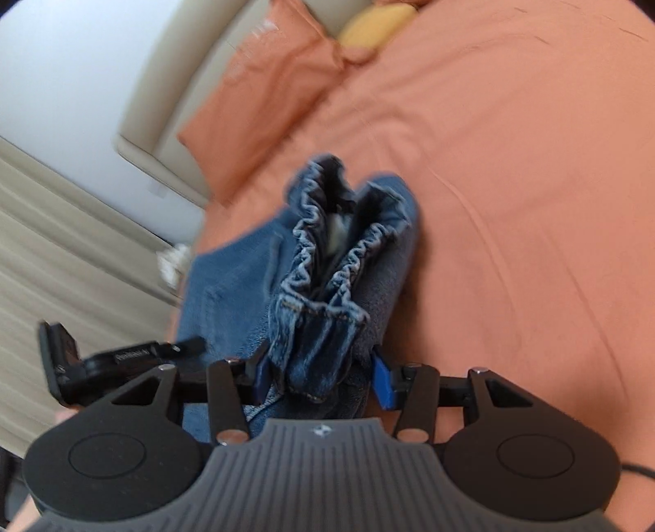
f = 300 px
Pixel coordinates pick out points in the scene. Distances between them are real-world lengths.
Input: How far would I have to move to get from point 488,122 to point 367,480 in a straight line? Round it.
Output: ~10 inches
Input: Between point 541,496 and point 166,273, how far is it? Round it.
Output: ~66 inches
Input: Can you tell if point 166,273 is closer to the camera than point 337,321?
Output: no
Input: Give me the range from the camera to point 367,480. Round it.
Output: ~2 inches
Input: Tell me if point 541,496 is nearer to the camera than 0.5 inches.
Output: no
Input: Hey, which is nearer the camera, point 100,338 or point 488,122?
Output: point 488,122
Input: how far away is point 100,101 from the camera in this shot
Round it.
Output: ~37 inches
